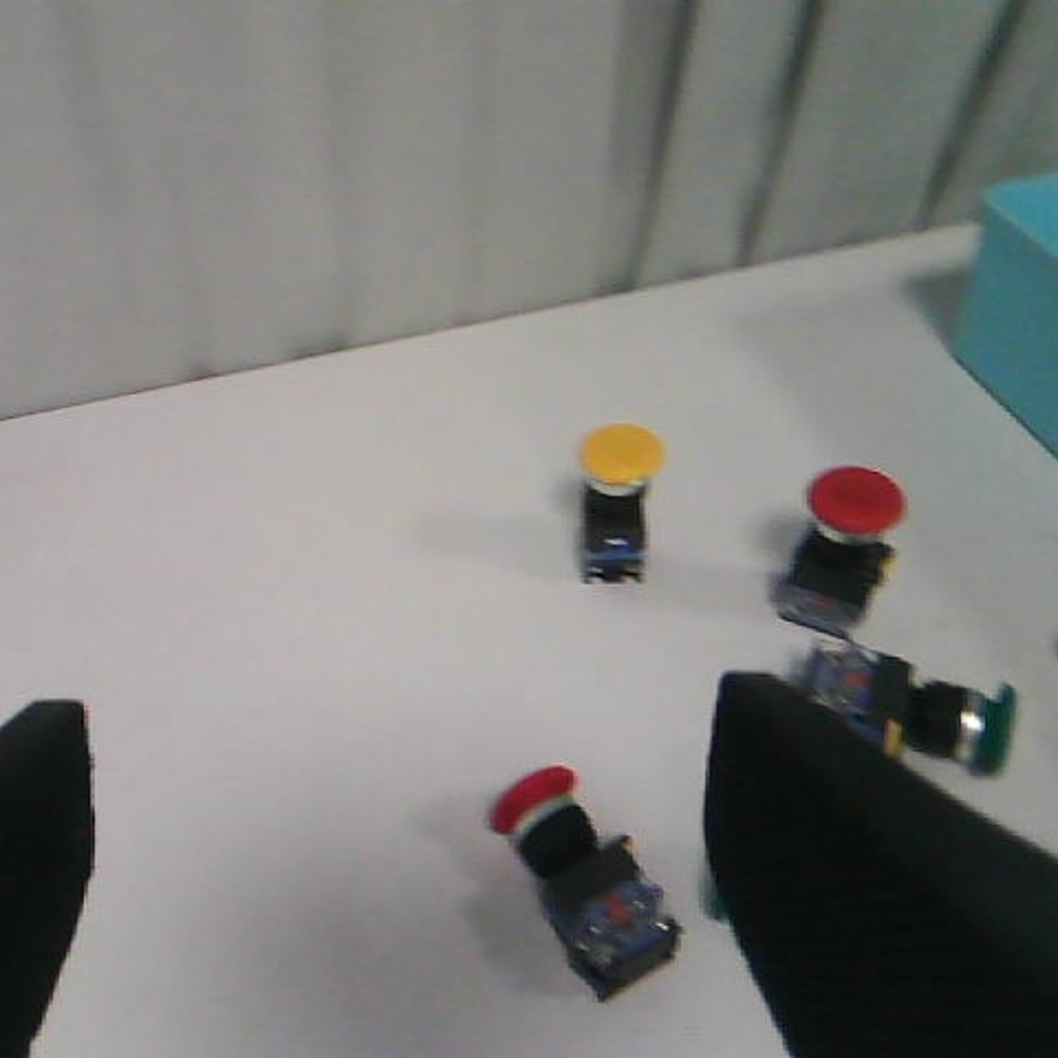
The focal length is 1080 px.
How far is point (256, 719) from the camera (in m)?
0.489
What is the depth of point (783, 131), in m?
0.646
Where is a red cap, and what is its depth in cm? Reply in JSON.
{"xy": [856, 501], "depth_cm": 45.2}
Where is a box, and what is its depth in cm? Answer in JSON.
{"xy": [1043, 318], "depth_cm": 53.7}
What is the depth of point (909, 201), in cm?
70.4
